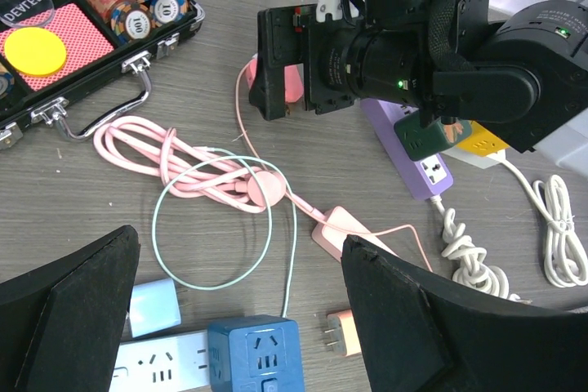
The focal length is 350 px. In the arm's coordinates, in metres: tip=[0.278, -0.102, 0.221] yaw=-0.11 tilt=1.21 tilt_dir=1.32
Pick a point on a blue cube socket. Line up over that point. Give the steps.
Blue cube socket: pixel (254, 343)
Spot straight below the gripper: (171, 278)
Error right in the image ≈ 0.056 m
Error up in the image ≈ -0.051 m
Image right, in the arm's axes = (cos(yaw), sin(yaw)) = (cos(-0.11), sin(-0.11)) = (0.994, -0.110)
Image up, in the arm's axes = (-sin(yaw), cos(yaw)) = (0.110, 0.994)
Move = error right · image right + error up · image up = 0.056 · (0.994, -0.110) + (-0.051) · (0.110, 0.994) = (0.050, -0.057) m
Target = tip + move = (0.278, -0.102) + (0.050, -0.057) = (0.328, -0.159) m
Distance to move = √(0.050² + (-0.057)²) = 0.076 m
Lined up before the move (within 0.02 m)? 0.076 ≥ 0.02, so no
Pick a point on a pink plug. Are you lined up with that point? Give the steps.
Pink plug: pixel (292, 77)
Spot straight below the gripper: (171, 278)
Error right in the image ≈ 0.109 m
Error up in the image ≈ 0.212 m
Image right, in the arm's axes = (cos(yaw), sin(yaw)) = (cos(-0.11), sin(-0.11)) = (0.994, -0.110)
Image up, in the arm's axes = (-sin(yaw), cos(yaw)) = (0.110, 0.994)
Move = error right · image right + error up · image up = 0.109 · (0.994, -0.110) + 0.212 · (0.110, 0.994) = (0.132, 0.199) m
Target = tip + move = (0.278, -0.102) + (0.132, 0.199) = (0.410, 0.097) m
Distance to move = √(0.132² + 0.199²) = 0.239 m
Lined up (within 0.02 m)? 0.239 ≥ 0.02, so no
